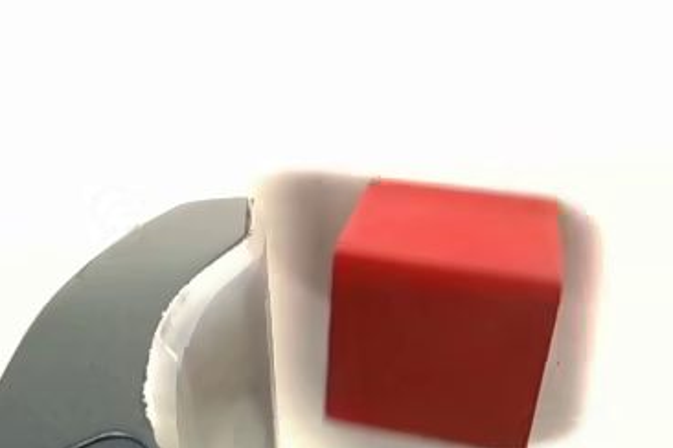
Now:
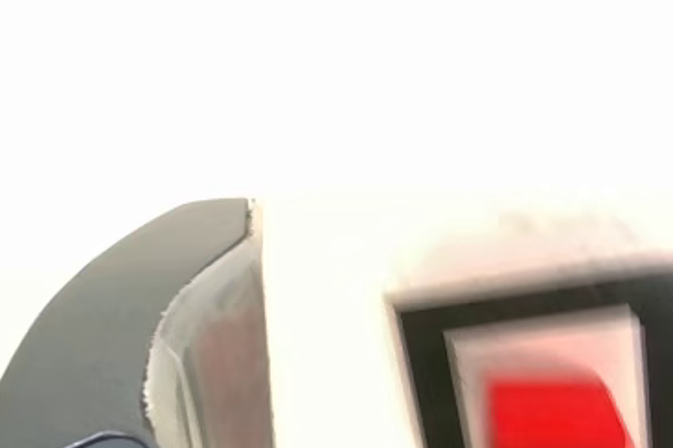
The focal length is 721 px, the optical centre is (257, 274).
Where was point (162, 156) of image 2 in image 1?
[649, 426]
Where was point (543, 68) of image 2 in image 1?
out of view
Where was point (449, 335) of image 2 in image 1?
out of view
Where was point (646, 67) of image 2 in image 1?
out of view
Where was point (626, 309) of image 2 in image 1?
out of view
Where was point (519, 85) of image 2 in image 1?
out of view
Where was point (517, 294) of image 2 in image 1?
out of view
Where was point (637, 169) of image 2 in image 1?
out of view
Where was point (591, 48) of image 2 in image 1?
out of view
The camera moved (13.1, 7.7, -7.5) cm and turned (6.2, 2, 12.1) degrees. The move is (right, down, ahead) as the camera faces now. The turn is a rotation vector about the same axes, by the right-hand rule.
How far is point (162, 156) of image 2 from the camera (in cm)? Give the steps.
Match in image 1: (649, 426)
Lens distortion: small
With the camera's turn undone = (649, 426) rotated by (-6.2, -2, -12.1) degrees = (657, 421)
Disparity in x = 657 - 162 = 495 px
Pixels from centre = 657 - 257 = 400 px
Depth = (focal length * move right - pixels from centre * move ahead) / disparity = (721 * 13.1 - 400 * (-7.5)) / 495 = (9445.1 - (-3000)) / 495 = 12445.1 / 495 = 25.1 cm
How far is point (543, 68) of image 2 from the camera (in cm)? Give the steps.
Match in image 1: out of view, so can't triangulate
Depth by eye: about 21.5 cm
